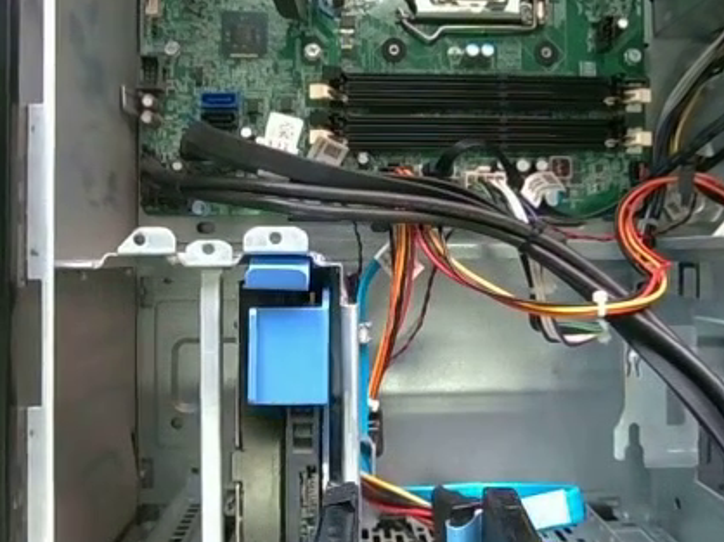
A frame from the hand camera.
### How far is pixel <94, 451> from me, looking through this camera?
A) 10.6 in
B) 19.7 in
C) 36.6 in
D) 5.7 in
A) 10.6 in

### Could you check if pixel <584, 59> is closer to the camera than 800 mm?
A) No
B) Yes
B) Yes

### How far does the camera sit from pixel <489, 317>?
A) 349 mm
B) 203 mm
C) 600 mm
A) 349 mm

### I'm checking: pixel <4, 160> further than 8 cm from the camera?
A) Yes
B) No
A) Yes

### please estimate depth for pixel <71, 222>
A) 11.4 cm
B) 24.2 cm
B) 24.2 cm

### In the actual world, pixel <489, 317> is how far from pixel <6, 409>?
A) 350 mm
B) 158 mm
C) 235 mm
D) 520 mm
C) 235 mm

